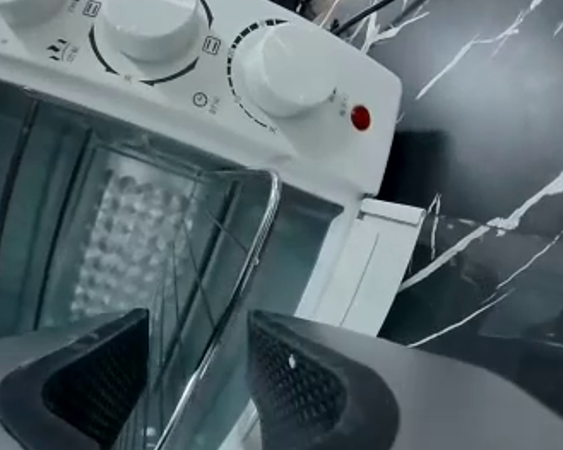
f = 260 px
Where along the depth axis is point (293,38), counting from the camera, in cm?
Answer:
8.5 centimetres
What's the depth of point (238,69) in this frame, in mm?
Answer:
94 millimetres
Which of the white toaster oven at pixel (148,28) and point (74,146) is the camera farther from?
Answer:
point (74,146)
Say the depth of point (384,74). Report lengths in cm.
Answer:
12.7 centimetres
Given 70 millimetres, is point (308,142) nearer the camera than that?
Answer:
no
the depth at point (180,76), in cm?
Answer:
8.5 centimetres
